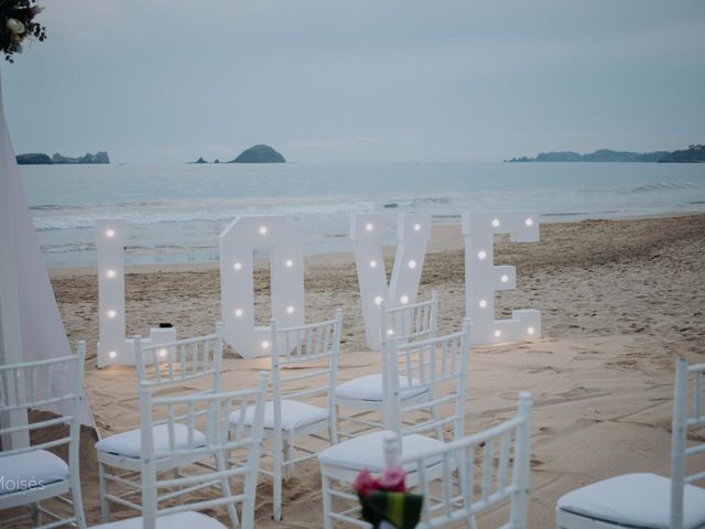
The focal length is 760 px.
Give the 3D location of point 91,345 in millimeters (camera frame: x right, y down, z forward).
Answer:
(-2750, 855, 8031)

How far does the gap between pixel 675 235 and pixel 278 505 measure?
51.9ft

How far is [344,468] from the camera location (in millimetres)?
3145

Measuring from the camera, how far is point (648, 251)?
14891 millimetres

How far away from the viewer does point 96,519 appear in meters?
3.73

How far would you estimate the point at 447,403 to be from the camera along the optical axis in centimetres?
550

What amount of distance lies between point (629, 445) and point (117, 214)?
85.8 feet

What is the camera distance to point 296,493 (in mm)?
4016

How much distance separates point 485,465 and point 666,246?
14.8 m

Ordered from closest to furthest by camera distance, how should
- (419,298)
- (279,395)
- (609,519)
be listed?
(609,519) < (279,395) < (419,298)

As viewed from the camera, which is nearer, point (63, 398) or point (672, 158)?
point (63, 398)

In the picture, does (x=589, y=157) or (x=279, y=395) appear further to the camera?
(x=589, y=157)

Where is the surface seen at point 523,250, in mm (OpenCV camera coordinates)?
(3708, -298, 16469)

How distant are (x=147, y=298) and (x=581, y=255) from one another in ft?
28.1

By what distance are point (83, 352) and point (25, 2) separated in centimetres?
213

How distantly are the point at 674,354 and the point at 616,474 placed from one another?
285 cm

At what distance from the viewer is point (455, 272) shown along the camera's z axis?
1327 cm

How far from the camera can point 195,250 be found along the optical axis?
61.4ft

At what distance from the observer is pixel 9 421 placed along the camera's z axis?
12.9ft

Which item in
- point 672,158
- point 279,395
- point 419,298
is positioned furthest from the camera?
point 672,158

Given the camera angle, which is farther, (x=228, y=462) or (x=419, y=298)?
(x=419, y=298)

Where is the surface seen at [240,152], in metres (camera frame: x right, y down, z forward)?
(-6.20, -6.20, 42.16)

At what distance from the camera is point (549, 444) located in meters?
4.46
